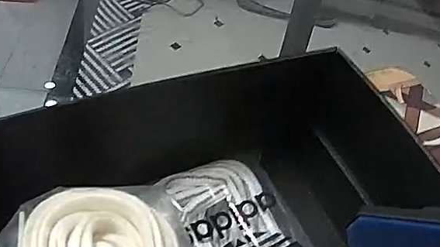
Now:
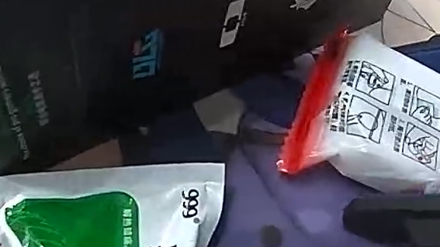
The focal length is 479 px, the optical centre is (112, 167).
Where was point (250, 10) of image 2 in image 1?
out of view
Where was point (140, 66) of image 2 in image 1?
out of view
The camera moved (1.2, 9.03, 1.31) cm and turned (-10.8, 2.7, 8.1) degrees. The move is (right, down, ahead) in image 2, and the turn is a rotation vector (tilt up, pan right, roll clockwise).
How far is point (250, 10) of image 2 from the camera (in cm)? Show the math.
Match in image 1: out of view, so can't triangulate
Depth ≈ 12.9 cm
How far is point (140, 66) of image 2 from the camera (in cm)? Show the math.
Match in image 1: out of view, so can't triangulate
Depth ≈ 12.7 cm
